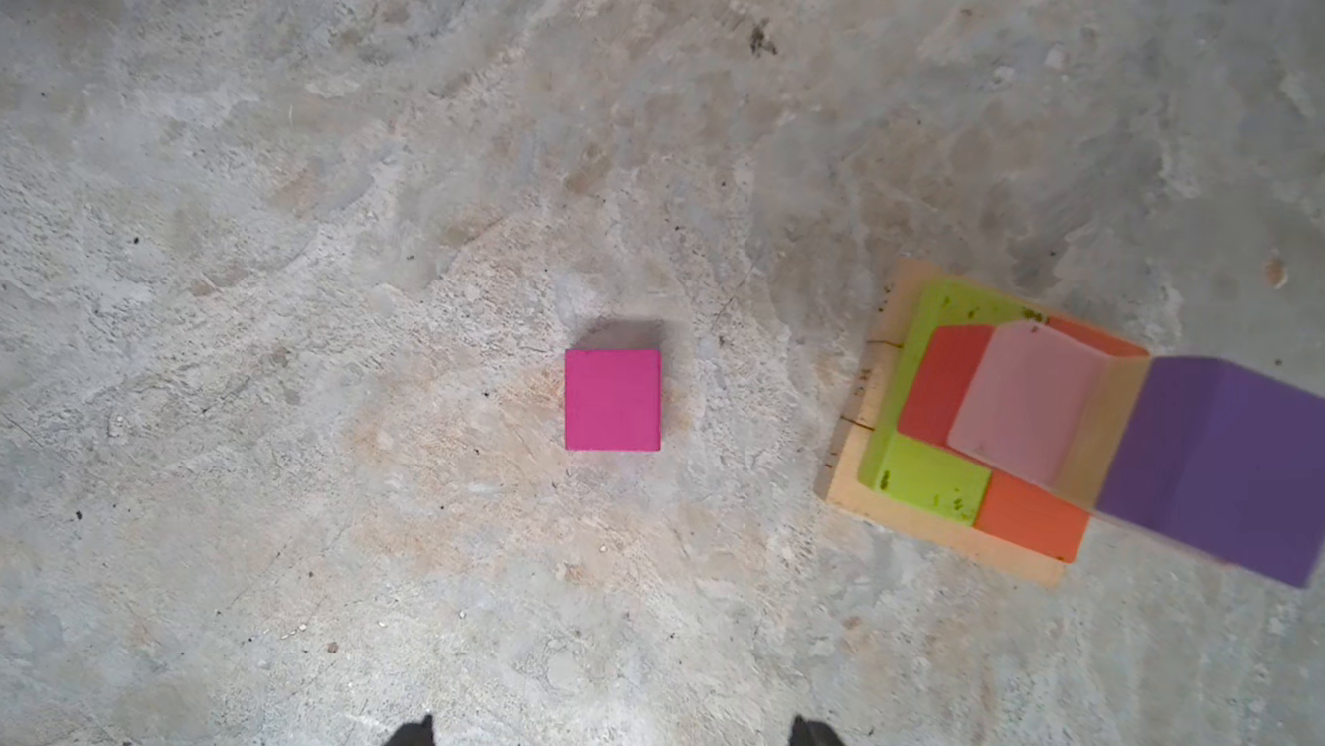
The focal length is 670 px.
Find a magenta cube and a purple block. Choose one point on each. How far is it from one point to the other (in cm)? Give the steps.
Magenta cube: at (611, 401), depth ~ 20.8 cm
Purple block: at (1228, 466), depth ~ 11.3 cm
Difference across the image ~ 10.5 cm
Depth difference = 20.8 - 11.3 = 9.5 cm
Total distance = sqrt(difference across the image**2 + depth difference**2) = sqrt(10.5**2 + 9.5**2) = 14.2 cm
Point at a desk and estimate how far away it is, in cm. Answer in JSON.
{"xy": [104, 202], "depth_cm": 22.8}
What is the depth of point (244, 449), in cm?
23.0
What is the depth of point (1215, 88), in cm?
21.0
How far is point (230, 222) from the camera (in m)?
0.226
